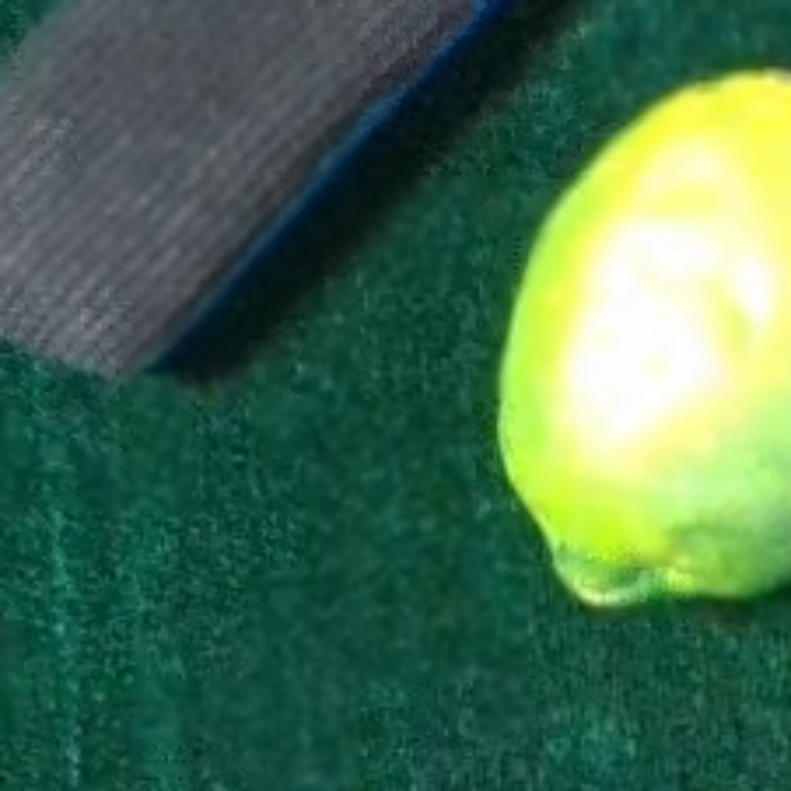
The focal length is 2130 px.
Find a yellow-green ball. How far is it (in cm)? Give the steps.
Position in the image: (722, 348)
Edge pixels: (719, 78), (719, 596)
Apparent size = 596 - 78 = 518 px
Real size: about 8.1 cm
Distance = focal length * real size / apparent size = 2130 * 8.1 / 518 = 33.3 cm
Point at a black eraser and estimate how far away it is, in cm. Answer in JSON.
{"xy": [225, 68], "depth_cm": 36.0}
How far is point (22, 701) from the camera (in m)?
0.393
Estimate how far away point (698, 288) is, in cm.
31.5
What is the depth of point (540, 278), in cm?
33.5
